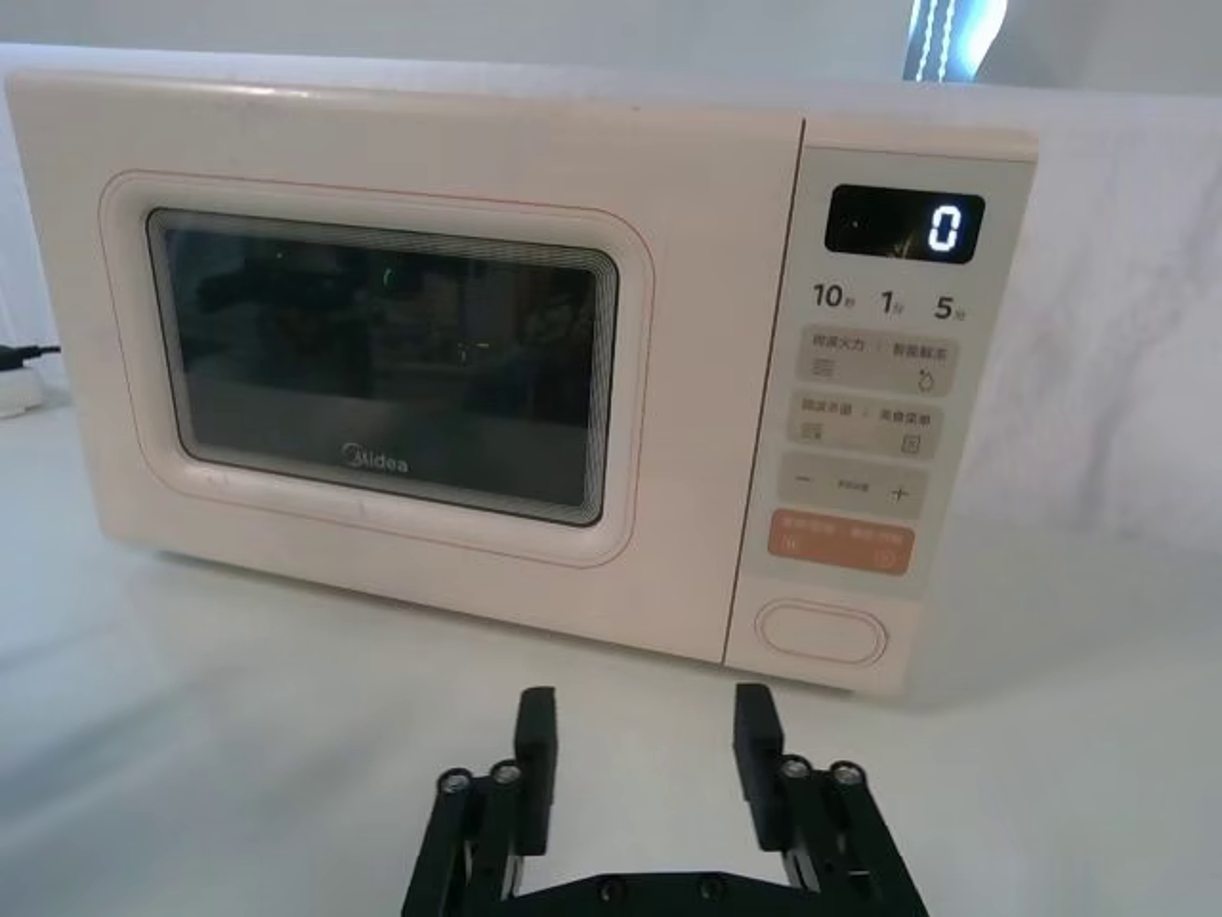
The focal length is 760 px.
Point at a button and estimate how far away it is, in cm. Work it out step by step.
Location: (820, 633)
Opposite edges: (754, 623), (887, 640)
Span in pixels = sqrt((887 - 754)^2 + (640 - 623)^2) = 134 px
Actual span: about 5.8 cm
Depth = focal length * actual span / span in pixels = 760 * 5.8 / 134 = 32.9 cm
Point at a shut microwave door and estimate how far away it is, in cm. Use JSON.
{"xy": [384, 365], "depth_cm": 35.1}
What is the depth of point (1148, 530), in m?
0.60
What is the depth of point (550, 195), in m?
0.30
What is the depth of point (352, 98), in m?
0.30
